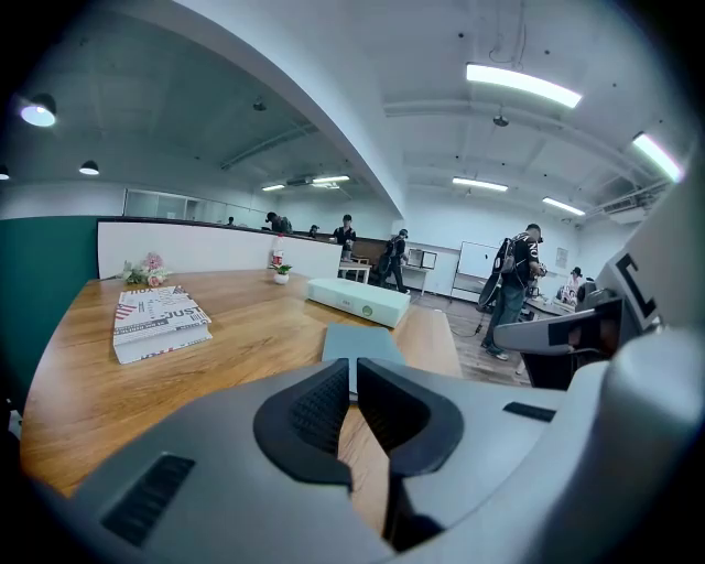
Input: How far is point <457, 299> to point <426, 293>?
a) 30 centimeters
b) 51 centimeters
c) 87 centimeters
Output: c
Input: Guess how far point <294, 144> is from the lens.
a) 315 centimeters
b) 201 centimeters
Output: a
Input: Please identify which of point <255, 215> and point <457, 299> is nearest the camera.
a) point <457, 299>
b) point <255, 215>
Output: a
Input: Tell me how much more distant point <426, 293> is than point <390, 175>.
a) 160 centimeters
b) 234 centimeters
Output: a
